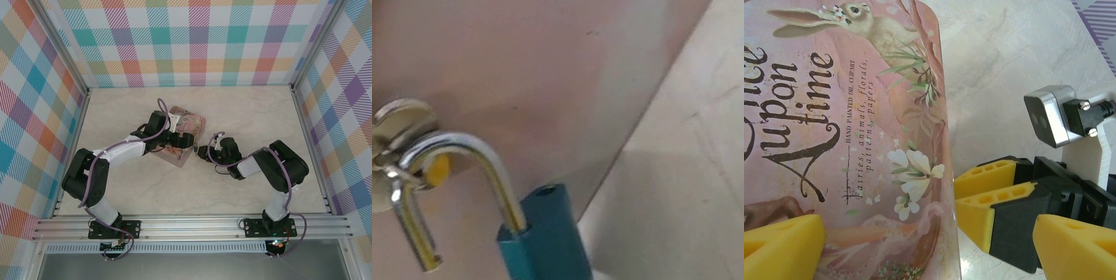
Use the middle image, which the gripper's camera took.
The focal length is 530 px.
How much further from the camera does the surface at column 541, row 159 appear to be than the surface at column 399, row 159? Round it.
1 inch
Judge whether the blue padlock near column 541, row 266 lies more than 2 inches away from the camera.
yes
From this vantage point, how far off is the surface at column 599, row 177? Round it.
5 inches
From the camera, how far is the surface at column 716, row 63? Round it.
5 inches
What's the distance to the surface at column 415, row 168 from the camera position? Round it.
4 inches
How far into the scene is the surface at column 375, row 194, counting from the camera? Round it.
4 inches
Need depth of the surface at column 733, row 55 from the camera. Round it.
4 inches
